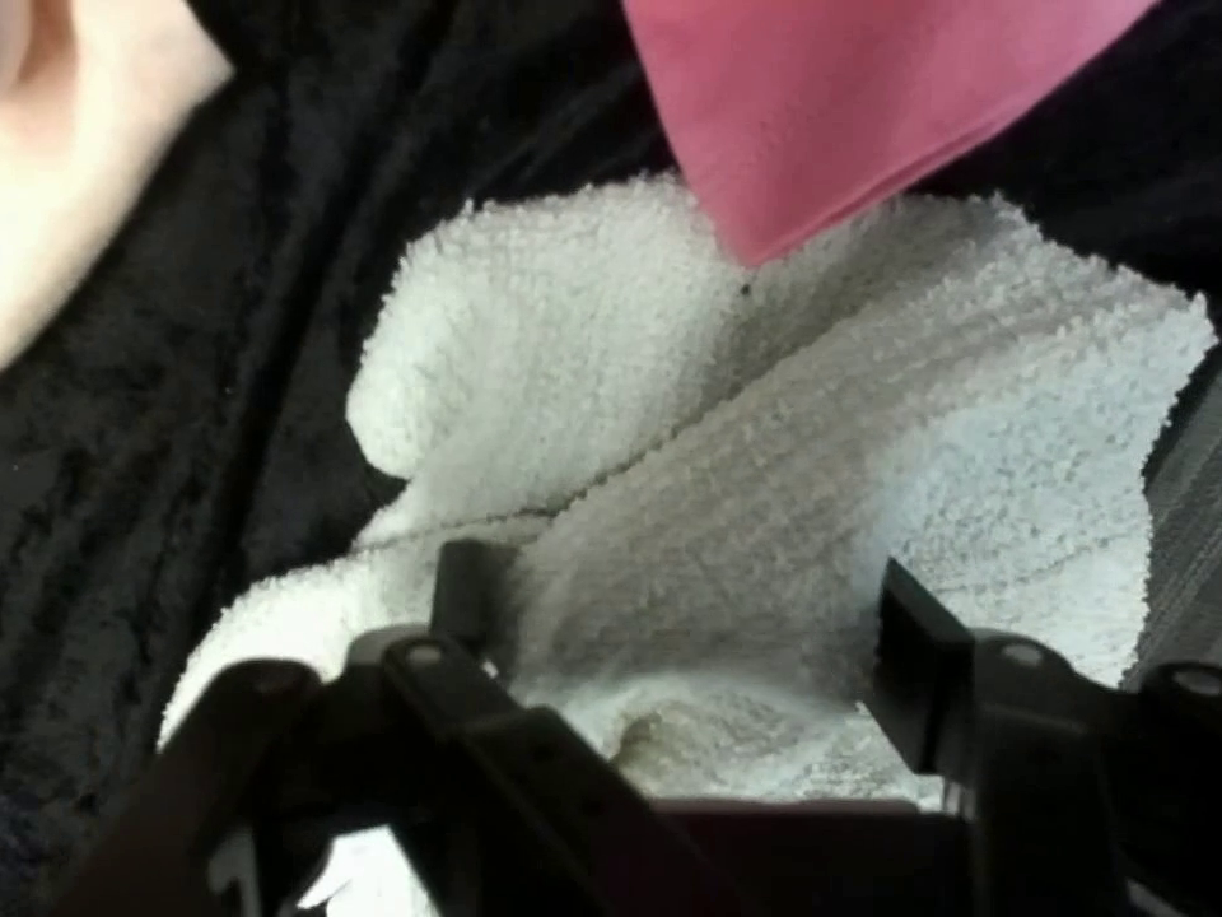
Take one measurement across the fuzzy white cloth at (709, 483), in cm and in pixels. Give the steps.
Physical span ~ 14.5 cm
Opposite edges: (358, 441), (1148, 537)
Span in the image = sqrt((1148 - 358)**2 + (537 - 441)**2) = 796 px
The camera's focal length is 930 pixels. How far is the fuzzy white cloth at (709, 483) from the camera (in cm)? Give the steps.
Distance from the camera = focal length * physical span / span in the image = 930 * 14.5 / 796 = 16.9 cm
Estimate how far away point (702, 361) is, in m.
0.165
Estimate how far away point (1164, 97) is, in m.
0.154
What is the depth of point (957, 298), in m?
0.150
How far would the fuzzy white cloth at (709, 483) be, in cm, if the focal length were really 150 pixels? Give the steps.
Distance from the camera = focal length * physical span / span in the image = 150 * 14.5 / 796 = 2.7 cm
